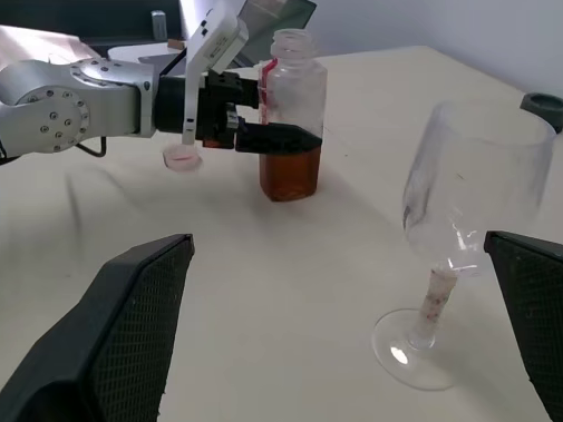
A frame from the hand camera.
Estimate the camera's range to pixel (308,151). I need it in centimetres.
Maybe 39.9 cm.
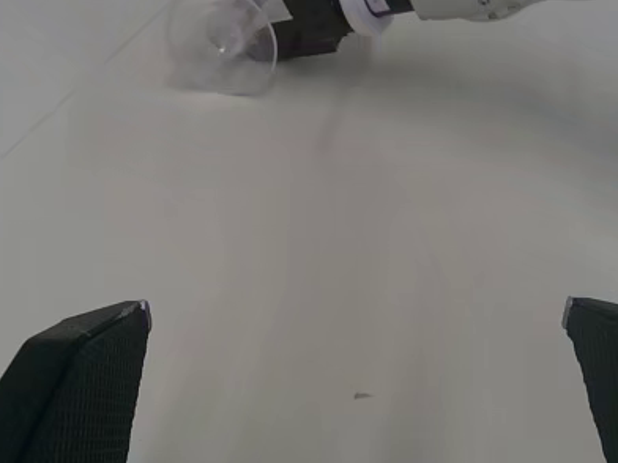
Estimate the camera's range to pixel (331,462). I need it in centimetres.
Maybe 21.9 cm.
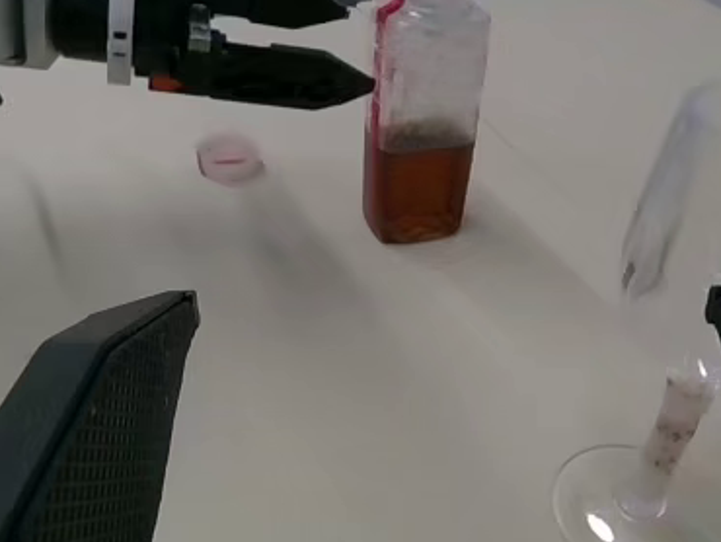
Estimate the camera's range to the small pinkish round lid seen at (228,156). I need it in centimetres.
Maybe 49.1 cm.
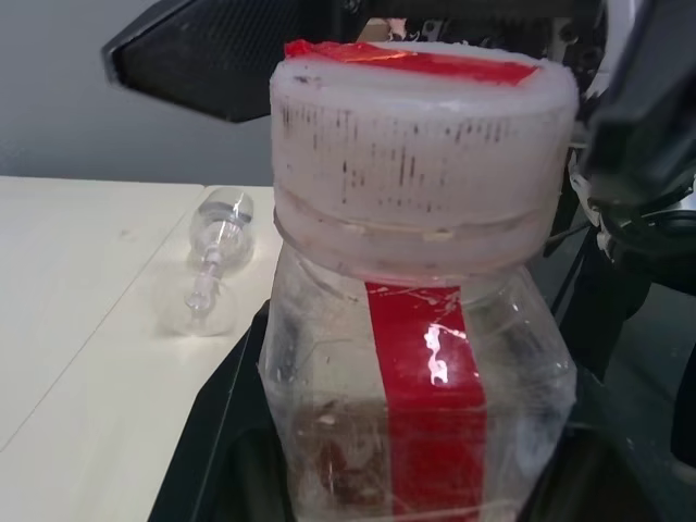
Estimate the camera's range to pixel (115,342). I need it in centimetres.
Maybe 35.3 cm.
